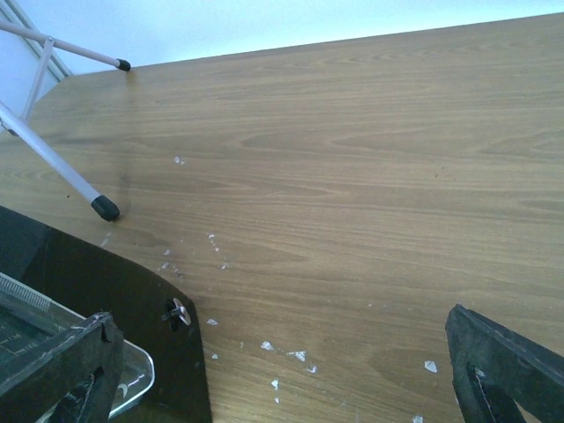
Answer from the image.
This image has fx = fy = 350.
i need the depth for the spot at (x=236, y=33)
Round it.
23in or so.
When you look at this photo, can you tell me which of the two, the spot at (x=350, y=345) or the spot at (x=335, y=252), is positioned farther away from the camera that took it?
The spot at (x=335, y=252) sits farther back.
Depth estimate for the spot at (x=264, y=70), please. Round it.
Around 20in.
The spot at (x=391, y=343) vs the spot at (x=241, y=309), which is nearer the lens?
The spot at (x=391, y=343) is closer.
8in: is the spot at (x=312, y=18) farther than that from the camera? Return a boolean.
True
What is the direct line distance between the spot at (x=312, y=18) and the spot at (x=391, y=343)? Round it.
I'd say 19in.
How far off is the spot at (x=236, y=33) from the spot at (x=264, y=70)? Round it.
Estimated: 5in.
